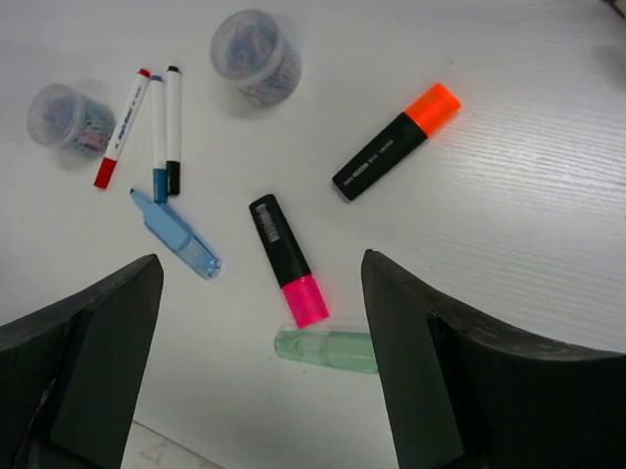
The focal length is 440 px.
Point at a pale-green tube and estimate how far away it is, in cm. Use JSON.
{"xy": [327, 347], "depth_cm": 31.7}
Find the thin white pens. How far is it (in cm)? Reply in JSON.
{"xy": [122, 128], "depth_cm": 42.0}
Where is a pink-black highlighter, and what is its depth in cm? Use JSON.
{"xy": [288, 260], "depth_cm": 32.9}
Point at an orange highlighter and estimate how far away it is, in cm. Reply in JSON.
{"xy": [397, 142], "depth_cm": 31.6}
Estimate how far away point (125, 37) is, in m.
0.440
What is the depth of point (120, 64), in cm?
43.7
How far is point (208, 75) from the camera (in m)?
0.399
